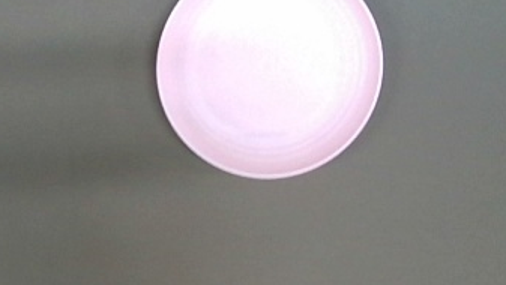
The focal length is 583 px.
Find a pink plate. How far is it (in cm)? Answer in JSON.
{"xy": [269, 65], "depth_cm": 52.4}
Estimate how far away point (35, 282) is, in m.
0.587
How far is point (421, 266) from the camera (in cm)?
57.8
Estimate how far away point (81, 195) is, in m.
0.565
